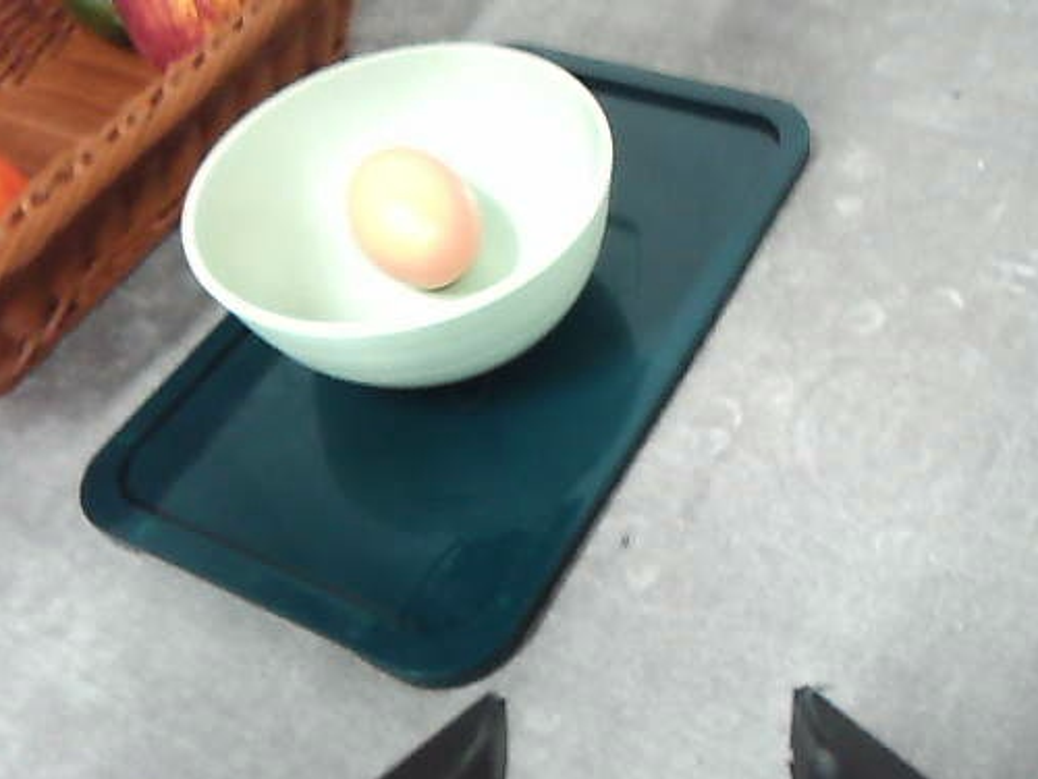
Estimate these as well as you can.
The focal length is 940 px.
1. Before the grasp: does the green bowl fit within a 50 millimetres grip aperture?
No.
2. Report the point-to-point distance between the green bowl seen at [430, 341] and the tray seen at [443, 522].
57 millimetres.
